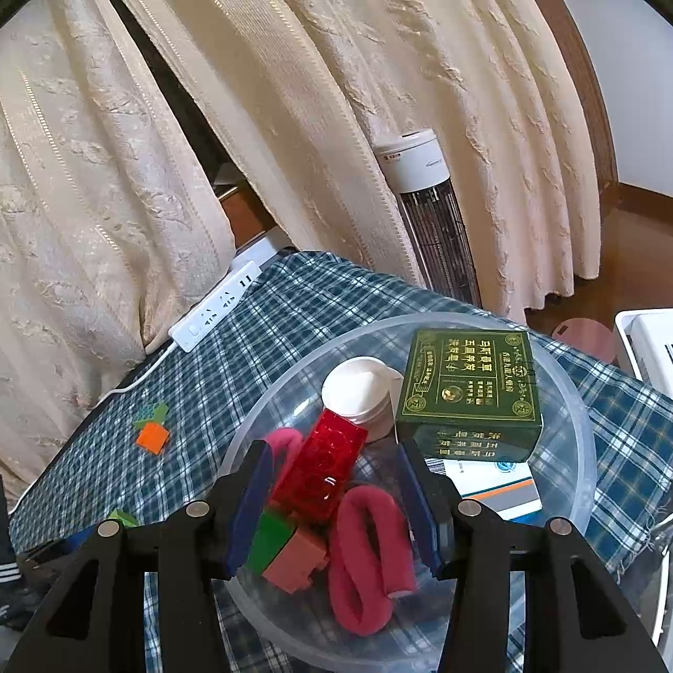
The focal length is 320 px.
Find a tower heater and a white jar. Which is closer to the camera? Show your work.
Tower heater: pixel (430, 218), depth ≈ 54.3 cm
White jar: pixel (360, 394), depth ≈ 21.4 cm
Depths: 21.4 < 54.3
Answer: white jar
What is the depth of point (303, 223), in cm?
56.1
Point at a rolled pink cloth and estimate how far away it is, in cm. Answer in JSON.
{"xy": [365, 559], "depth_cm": 13.2}
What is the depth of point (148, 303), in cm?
51.3
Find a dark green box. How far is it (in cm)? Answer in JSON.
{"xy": [471, 394], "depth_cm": 13.3}
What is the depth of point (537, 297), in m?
1.027
